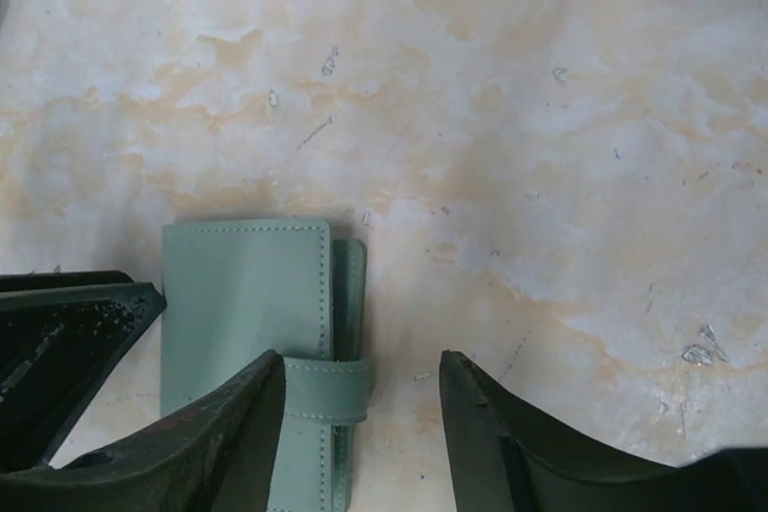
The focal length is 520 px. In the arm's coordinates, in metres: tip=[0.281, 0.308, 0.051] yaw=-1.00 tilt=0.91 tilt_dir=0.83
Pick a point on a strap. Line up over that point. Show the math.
Strap: pixel (326, 384)
Spot straight below the gripper: (397, 346)
Error right in the picture ~ -0.018 m
Error up in the picture ~ -0.011 m
Picture right, in the arm's axes = (cos(yaw), sin(yaw)) = (cos(-1.00), sin(-1.00)) = (0.540, -0.841)
Picture up, in the arm's axes = (-sin(yaw), cos(yaw)) = (0.841, 0.540)
Move = error right * picture right + error up * picture up = -0.018 * (0.540, -0.841) + (-0.011) * (0.841, 0.540) = (-0.019, 0.009) m
Goal = tip + move = (0.281, 0.308) + (-0.019, 0.009) = (0.262, 0.317) m
Length of the move = sqrt((-0.019)**2 + 0.009**2) = 0.021 m
Lined up already (within 0.02 m)? 0.021 >= 0.02, so no
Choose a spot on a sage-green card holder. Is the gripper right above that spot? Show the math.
Sage-green card holder: pixel (263, 280)
Spot straight below the gripper: (397, 346)
Error right in the picture ~ -0.045 m
Error up in the picture ~ 0.023 m
Picture right, in the arm's axes = (cos(yaw), sin(yaw)) = (cos(-1.00), sin(-1.00)) = (0.540, -0.841)
Picture up, in the arm's axes = (-sin(yaw), cos(yaw)) = (0.841, 0.540)
Move = error right * picture right + error up * picture up = -0.045 * (0.540, -0.841) + 0.023 * (0.841, 0.540) = (-0.005, 0.050) m
Goal = tip + move = (0.281, 0.308) + (-0.005, 0.050) = (0.276, 0.358) m
Length of the move = sqrt((-0.005)**2 + 0.050**2) = 0.050 m
Lined up (within 0.02 m)? 0.050 >= 0.02, so no
